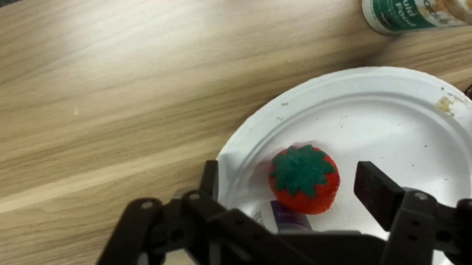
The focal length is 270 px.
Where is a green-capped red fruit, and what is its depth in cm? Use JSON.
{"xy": [304, 179], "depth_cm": 16.4}
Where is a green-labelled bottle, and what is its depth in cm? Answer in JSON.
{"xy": [401, 16], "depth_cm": 13.7}
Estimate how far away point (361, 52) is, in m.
0.179
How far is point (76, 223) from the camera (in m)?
0.213
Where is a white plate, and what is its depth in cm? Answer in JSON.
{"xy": [398, 147], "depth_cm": 19.6}
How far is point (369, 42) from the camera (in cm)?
17.7
